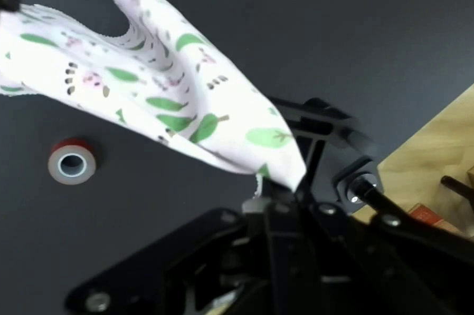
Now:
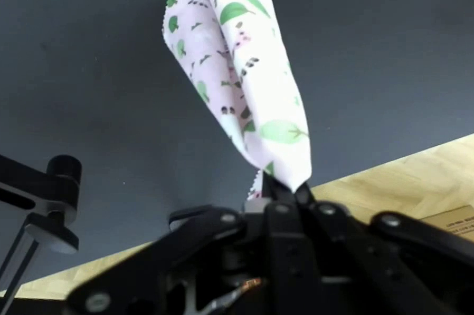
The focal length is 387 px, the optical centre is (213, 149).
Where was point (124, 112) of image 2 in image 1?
[275, 90]
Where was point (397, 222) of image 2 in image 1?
on the gripper
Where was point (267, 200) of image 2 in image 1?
on the gripper
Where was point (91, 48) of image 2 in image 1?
[239, 42]
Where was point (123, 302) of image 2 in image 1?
on the gripper
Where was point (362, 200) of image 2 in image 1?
[447, 140]
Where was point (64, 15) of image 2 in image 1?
[214, 20]
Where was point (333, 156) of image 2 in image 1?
[459, 65]
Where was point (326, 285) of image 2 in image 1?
on the gripper
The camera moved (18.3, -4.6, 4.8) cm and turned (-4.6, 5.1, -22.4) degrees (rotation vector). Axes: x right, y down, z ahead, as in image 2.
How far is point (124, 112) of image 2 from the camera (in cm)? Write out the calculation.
Same point in image 1: (275, 90)
Lens distortion: small
With the camera's turn undone = (275, 90) rotated by (4.6, -5.1, 22.4) degrees = (265, 81)
Parallax in x = 265 - 124 = 141 px
Pixels from centre = 265 - 213 = 52 px
Depth = (focal length * move right - pixels from centre * move ahead) / parallax = (387 * 18.3 - 52 * 4.8) / 141 = (7082.1 - 249.6) / 141 = 6832.5 / 141 = 48.5 cm
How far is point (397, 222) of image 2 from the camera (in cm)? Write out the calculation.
Same point in image 1: it moves with the camera, so can't triangulate
Depth: about 11.8 cm
